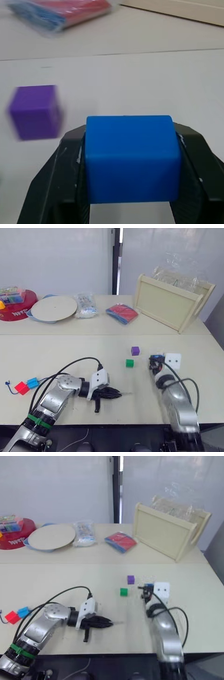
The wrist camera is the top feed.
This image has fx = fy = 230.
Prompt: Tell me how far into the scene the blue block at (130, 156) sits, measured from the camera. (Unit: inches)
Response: ~2.7 inches

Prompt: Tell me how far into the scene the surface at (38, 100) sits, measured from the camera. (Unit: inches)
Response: ~6.0 inches

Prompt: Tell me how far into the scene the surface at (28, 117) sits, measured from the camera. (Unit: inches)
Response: ~5.8 inches

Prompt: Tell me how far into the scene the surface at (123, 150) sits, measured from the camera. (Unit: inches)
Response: ~2.7 inches

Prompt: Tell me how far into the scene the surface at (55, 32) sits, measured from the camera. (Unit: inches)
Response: ~12.7 inches

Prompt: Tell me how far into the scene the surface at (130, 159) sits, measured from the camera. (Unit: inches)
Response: ~2.7 inches

